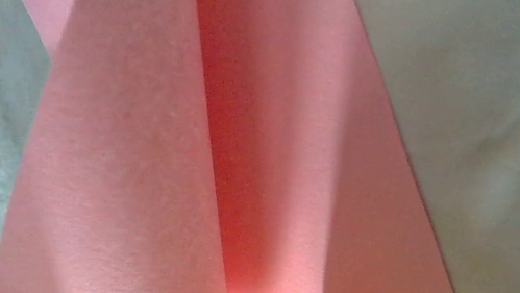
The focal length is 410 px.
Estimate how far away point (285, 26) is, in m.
0.062
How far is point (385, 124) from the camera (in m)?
0.060
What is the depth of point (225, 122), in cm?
7.8
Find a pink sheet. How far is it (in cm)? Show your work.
Location: (121, 246)
Endpoints: (14, 193), (418, 193)
Apparent size = 418 - 14 = 404 px
Physical size ≈ 6.4 cm
Depth = focal length * physical size / apparent size = 410 * 6.4 / 404 = 6.5 cm
